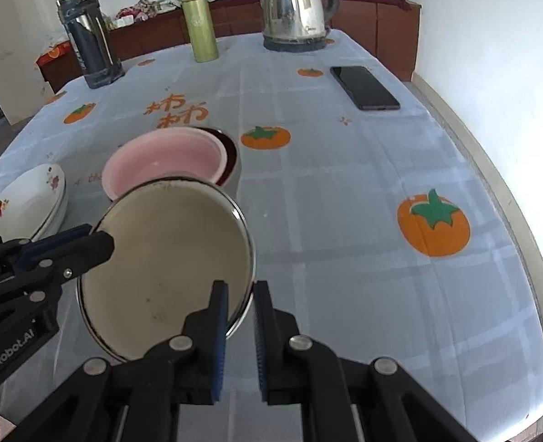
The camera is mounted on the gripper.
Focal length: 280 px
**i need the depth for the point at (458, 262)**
It's 221 mm away.

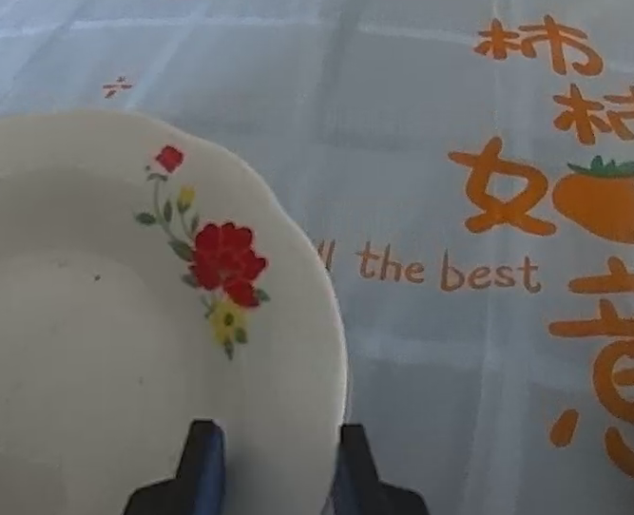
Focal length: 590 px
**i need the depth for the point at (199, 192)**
It's 155 mm away.

